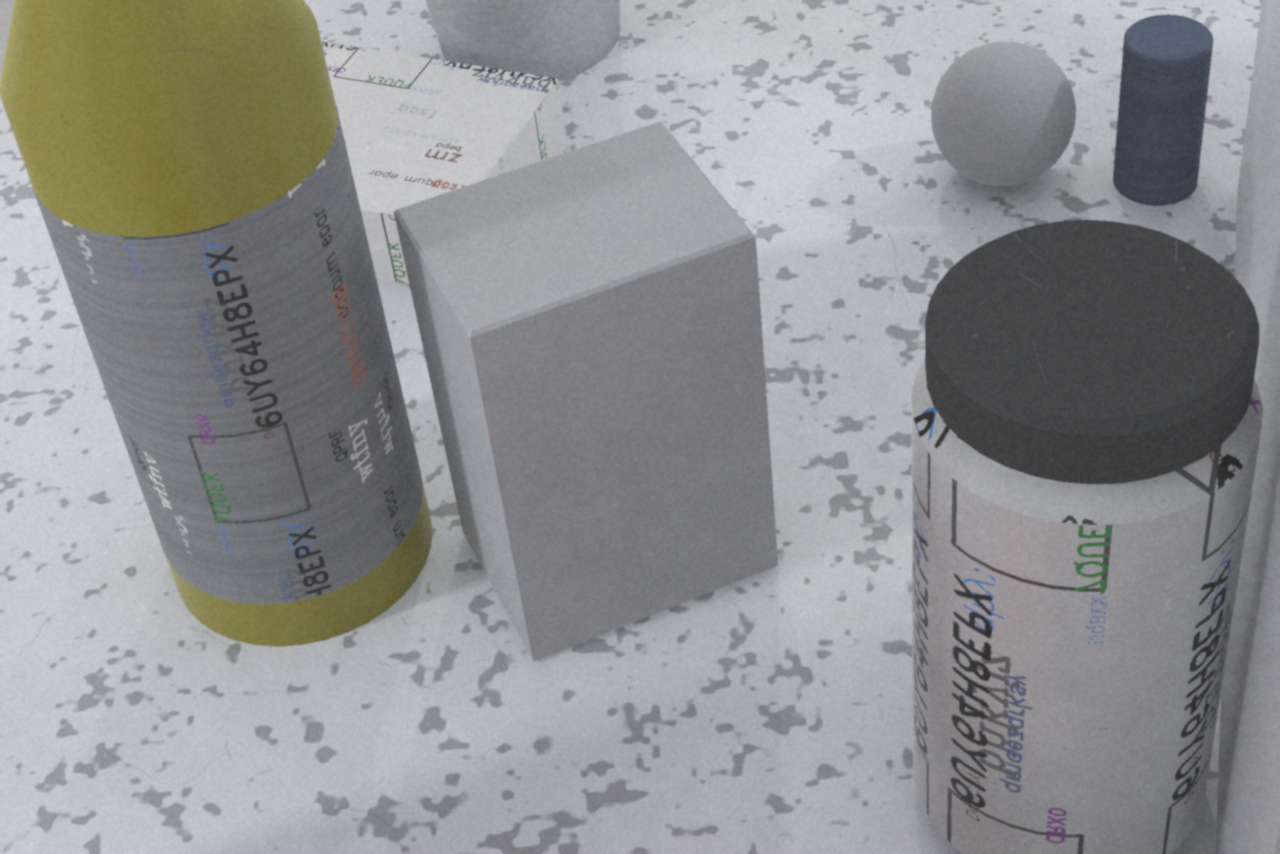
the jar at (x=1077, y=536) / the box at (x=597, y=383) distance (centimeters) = 12.1
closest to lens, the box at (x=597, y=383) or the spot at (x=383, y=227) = box at (x=597, y=383)
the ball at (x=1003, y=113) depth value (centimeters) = 56.2
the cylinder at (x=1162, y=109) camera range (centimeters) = 55.5
